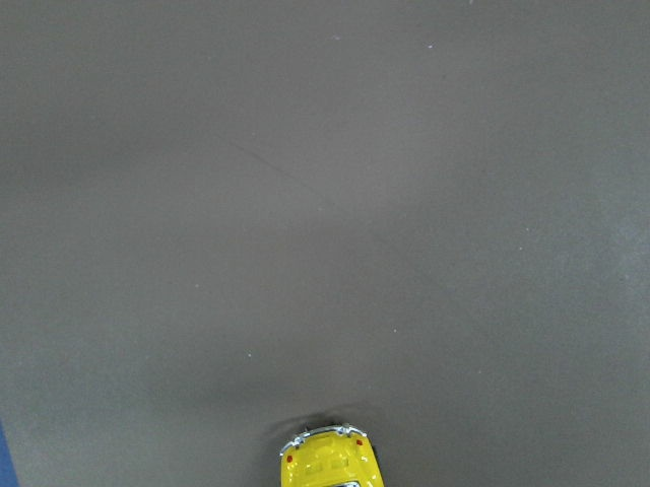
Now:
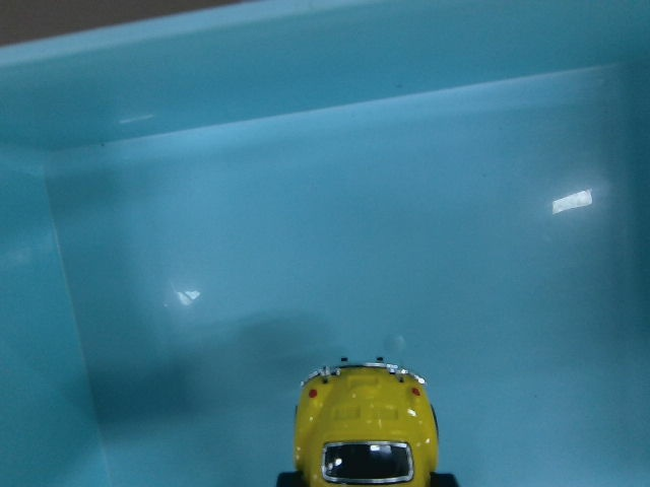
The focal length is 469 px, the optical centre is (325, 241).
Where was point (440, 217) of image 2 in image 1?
out of view
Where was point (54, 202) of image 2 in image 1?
out of view
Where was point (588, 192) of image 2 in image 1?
out of view
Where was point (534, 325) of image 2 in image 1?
out of view
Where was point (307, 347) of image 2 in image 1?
out of view
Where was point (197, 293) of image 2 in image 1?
out of view
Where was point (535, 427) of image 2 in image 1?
out of view
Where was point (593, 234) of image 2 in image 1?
out of view
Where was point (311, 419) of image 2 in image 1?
moved
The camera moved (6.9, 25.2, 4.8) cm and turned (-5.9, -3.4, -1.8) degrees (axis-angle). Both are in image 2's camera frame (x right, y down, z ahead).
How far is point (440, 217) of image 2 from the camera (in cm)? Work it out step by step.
In image 1: out of view, so can't triangulate
Depth ≈ 21.1 cm
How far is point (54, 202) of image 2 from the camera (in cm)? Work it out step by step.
In image 1: out of view, so can't triangulate
Depth ≈ 22.1 cm
